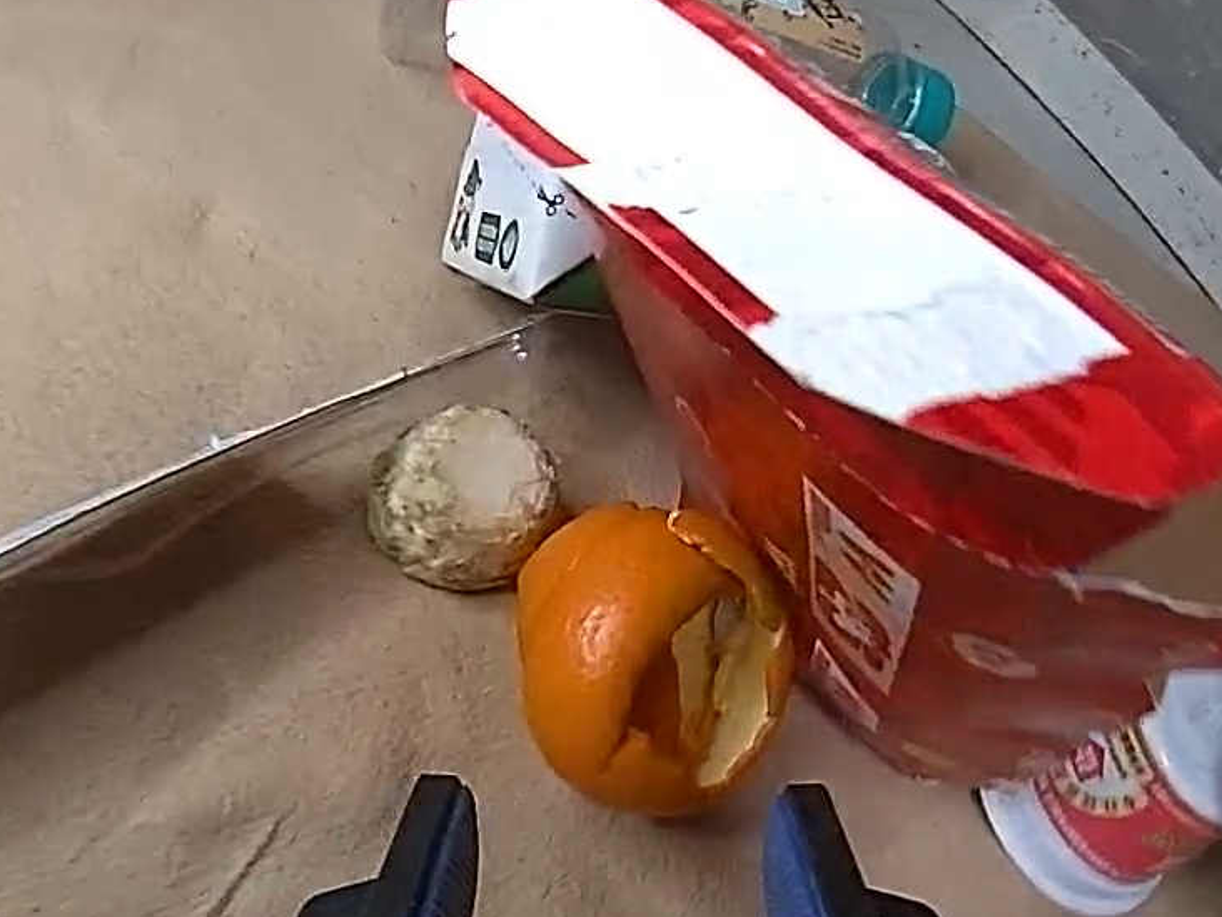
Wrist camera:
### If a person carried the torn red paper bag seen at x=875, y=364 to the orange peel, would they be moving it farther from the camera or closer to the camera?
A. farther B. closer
A

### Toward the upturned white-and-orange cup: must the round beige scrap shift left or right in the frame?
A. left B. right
B

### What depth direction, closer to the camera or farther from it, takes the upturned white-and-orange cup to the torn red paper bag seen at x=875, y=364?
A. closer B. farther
A

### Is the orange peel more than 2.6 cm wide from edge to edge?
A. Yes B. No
A

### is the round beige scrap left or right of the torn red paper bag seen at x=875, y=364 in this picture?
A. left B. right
A

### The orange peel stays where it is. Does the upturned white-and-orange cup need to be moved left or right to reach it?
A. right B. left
B

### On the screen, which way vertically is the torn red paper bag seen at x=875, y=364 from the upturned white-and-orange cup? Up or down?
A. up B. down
A

